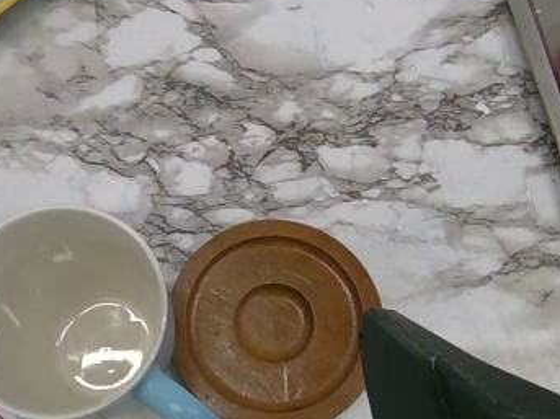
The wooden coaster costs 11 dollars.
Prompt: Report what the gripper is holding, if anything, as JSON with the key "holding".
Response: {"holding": null}

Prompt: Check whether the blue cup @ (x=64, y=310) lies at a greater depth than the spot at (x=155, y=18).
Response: No

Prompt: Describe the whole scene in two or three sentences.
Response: A mug with a pale interior and a blue handle sits beside a round brown wooden coaster on a white and grey marbled surface. A dark object, likely part of the gripper, reaches in from the lower right. Bits of a yellow object and a metallic edge show at the upper corners.

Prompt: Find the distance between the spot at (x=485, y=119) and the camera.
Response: 38.4 cm

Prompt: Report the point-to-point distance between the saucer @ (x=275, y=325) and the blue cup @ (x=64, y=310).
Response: 10.7 cm

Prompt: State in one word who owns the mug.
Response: Unknown

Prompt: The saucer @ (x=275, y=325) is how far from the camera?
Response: 32.7 cm

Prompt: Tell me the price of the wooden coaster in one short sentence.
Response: The wooden coaster costs 11 dollars.

